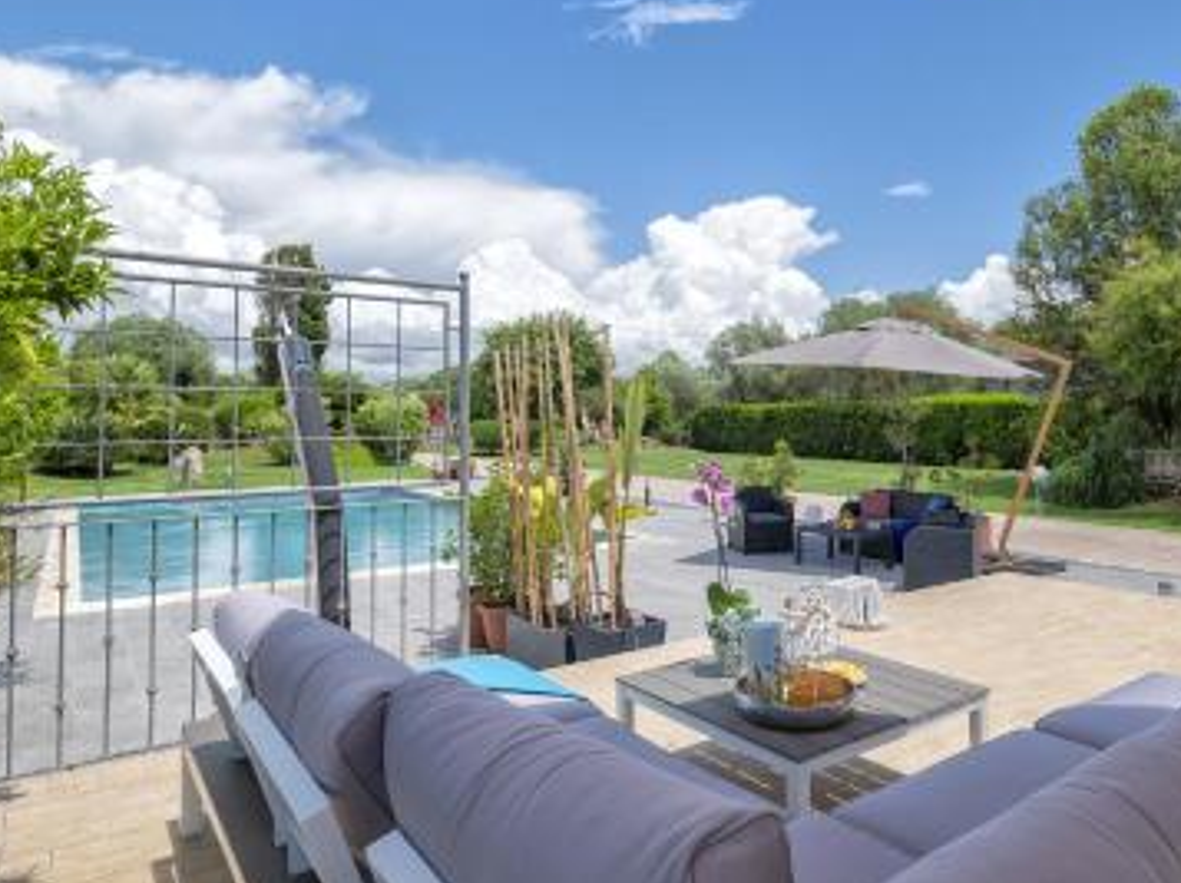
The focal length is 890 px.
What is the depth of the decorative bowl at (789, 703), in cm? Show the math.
Endpoints: (733, 699), (856, 699)
Physical size ≈ 36.6 cm
Size in the image = 856 - 733 = 123 px
Distance = focal length · physical size / size in the image = 890 · 36.6 / 123 = 264.8 cm
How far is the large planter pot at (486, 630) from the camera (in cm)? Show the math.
Endpoints: (489, 603), (489, 651)
Physical size ≈ 28.9 cm
Size in the image = 651 - 603 = 48 px
Distance = focal length · physical size / size in the image = 890 · 28.9 / 48 = 535.9 cm
